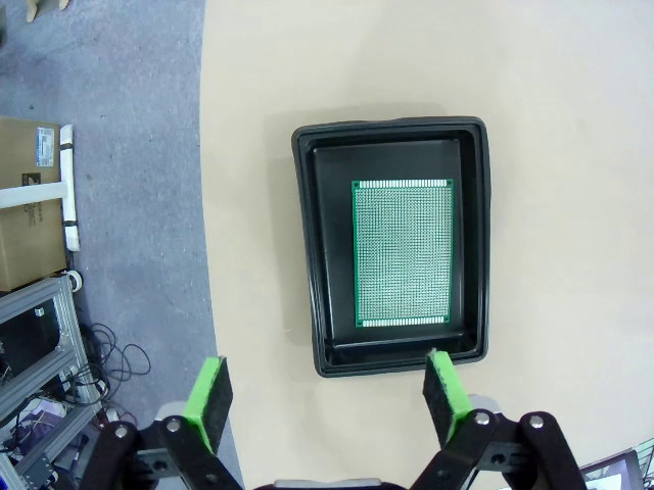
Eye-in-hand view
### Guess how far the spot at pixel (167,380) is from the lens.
1310 mm

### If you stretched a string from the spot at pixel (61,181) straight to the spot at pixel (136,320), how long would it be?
616 mm

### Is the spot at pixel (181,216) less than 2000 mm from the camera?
yes

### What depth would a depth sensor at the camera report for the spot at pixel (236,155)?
275 mm

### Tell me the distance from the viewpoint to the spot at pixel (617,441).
331 mm

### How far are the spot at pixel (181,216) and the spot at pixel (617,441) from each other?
1264 mm

